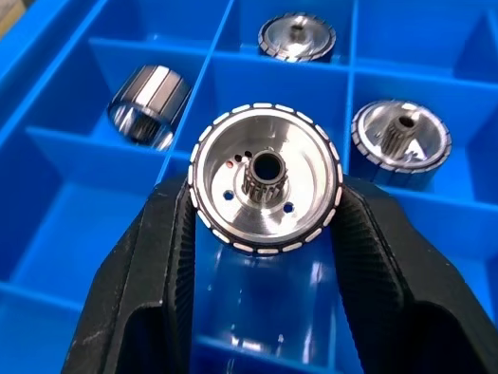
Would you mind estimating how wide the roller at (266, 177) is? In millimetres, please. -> around 37 mm
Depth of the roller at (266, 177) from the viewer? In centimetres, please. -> around 9.5 cm
